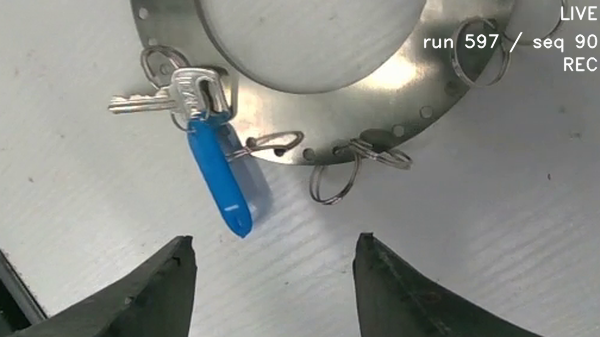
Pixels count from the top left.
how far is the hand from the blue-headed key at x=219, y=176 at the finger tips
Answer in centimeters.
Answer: Roughly 5.7 centimeters.
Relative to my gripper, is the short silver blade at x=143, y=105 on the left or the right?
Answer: Left, judging by the image.
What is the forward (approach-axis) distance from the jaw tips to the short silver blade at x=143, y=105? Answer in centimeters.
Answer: 7.9 centimeters ahead.
